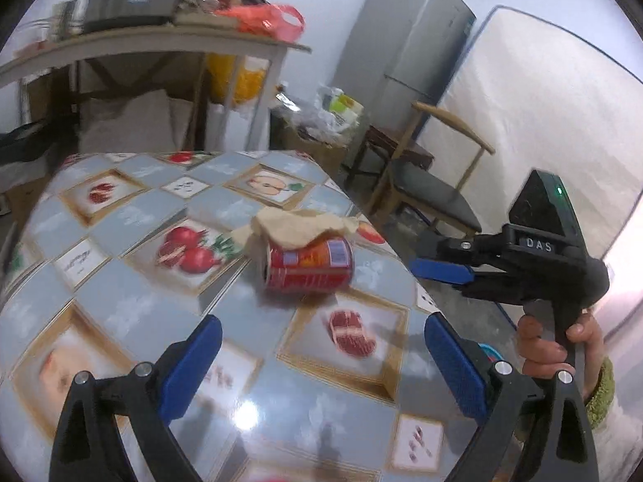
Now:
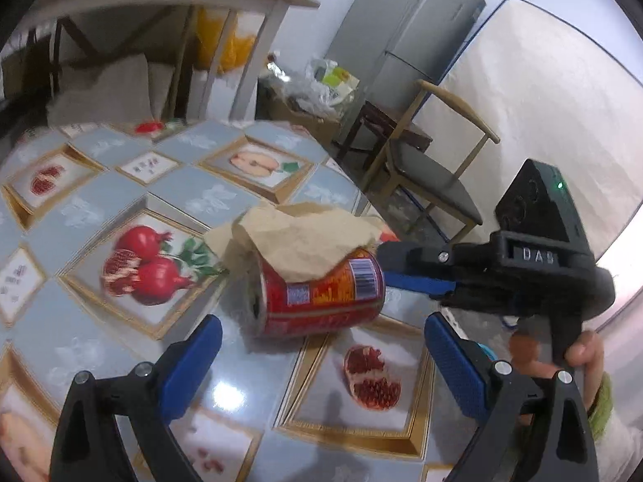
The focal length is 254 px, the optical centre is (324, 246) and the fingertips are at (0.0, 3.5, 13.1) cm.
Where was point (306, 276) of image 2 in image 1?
[295, 245]
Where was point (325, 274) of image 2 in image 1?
[307, 243]
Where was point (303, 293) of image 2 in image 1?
[294, 257]
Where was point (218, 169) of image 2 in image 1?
[239, 189]
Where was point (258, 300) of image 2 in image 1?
[266, 267]
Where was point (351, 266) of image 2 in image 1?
[328, 243]
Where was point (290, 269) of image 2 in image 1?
[285, 240]
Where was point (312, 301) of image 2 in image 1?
[299, 263]
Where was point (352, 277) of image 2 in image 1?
[328, 250]
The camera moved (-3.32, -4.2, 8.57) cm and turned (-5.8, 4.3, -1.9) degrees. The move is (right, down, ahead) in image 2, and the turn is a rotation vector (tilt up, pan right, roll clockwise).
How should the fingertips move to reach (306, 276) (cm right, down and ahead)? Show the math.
Same point in image 1: (295, 245)
Lens distortion: small
With the camera's turn undone = (295, 245) rotated by (5.8, -4.3, 1.9) degrees = (276, 218)
Shift in y = 218 - 276 = -58 px
Pixels from centre = 218 - 246 = -28 px
Depth = (focal length × move down - pixels from centre × move ahead) / shift = (254 × (-4.2) - (-28) × 8.57) / (-58) = (-1066.8 - (-239.96)) / (-58) = -826.84 / (-58) = 14.3 cm
Right of the camera = (x - centre x) × depth / focal length = (306 - 324) × 14.3 / 254 = -1.0 cm
Down from the camera = (y - centre y) × depth / focal length = (276 - 246) × 14.3 / 254 = 1.7 cm
Offset = (right, down, depth) - fingertips = (-1.0, 1.7, 14.3) - (0.0, 3.5, 13.1) = (-1.0, -1.8, 1.2) cm
Would the fingertips close on that exact spot? no
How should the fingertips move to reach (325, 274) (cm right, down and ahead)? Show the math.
Same point in image 1: (307, 243)
Lens distortion: small
With the camera's turn undone = (307, 243) rotated by (5.8, -4.3, 1.9) degrees = (288, 216)
Shift in y = 216 - 274 = -58 px
Pixels from centre = 216 - 246 = -30 px
Depth = (focal length × move down - pixels from centre × move ahead) / shift = (254 × (-4.2) - (-30) × 8.57) / (-58) = (-1066.8 - (-257.1)) / (-58) = -809.7 / (-58) = 14.0 cm
Right of the camera = (x - centre x) × depth / focal length = (325 - 324) × 14.0 / 254 = 0.1 cm
Down from the camera = (y - centre y) × depth / focal length = (274 - 246) × 14.0 / 254 = 1.5 cm
Offset = (right, down, depth) - fingertips = (0.1, 1.5, 14.0) - (0.0, 3.5, 13.1) = (0.1, -2.0, 0.9) cm
Would the fingertips close on that exact spot? maybe
